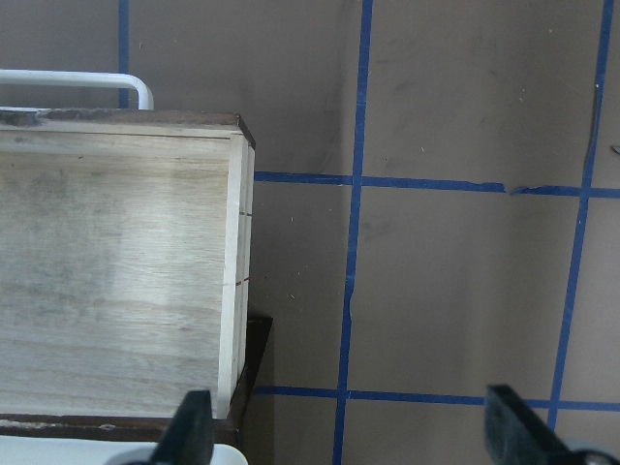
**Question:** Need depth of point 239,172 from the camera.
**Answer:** Around 12.6 inches

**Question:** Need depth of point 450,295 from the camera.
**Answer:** Around 19.2 inches

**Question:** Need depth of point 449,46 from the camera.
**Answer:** Around 17.6 inches

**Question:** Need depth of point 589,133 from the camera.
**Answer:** Around 18.0 inches

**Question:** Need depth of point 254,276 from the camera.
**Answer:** Around 19.2 inches

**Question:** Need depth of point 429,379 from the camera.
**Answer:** Around 19.8 inches

